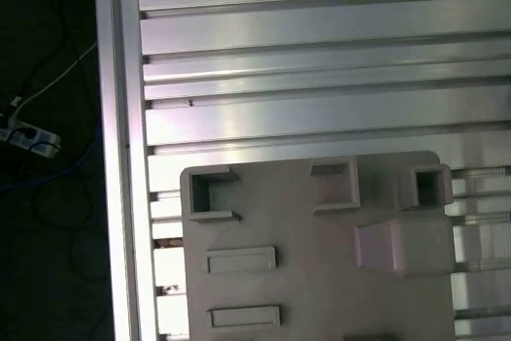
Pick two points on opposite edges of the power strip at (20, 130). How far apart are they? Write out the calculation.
Physical size ≈ 6.9 cm
Endpoints: (15, 144), (23, 123)
Size in the image = √((23 - 15)² + (144 - 123)²) = 22 px
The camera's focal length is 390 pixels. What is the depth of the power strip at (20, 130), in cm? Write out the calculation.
Distance = focal length × physical size / size in the image = 390 × 6.9 / 22 = 122.3 cm
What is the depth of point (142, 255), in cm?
32.4
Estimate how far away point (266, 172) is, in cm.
31.9
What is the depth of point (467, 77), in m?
0.331
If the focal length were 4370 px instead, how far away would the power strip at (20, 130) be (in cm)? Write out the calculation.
Distance = focal length × physical size / size in the image = 4370 × 6.9 / 22 = 1370.6 cm
